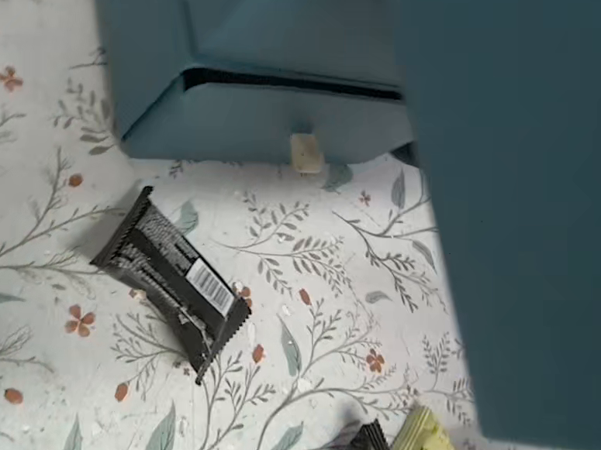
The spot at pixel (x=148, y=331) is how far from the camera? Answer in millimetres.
239 mm.

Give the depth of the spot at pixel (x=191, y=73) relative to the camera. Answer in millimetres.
212 mm.

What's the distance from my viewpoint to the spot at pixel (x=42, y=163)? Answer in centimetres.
22.5 cm.

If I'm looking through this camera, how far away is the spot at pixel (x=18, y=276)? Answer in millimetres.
203 mm.

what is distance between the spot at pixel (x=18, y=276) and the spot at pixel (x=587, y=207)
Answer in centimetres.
19.5 cm.

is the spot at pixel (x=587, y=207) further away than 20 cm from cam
No.

